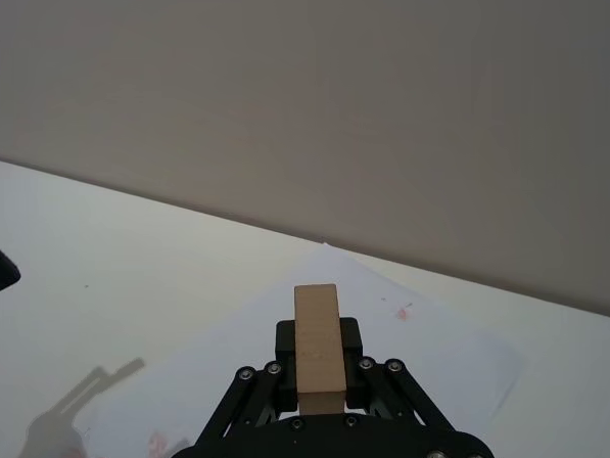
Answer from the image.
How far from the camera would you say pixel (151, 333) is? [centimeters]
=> 36.3 centimeters
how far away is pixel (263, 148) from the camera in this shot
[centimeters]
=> 41.5 centimeters
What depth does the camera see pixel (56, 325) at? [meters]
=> 0.374 meters
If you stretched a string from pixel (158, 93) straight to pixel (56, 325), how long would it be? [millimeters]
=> 255 millimeters
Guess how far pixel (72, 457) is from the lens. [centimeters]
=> 28.3 centimeters
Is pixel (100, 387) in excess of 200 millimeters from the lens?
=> yes
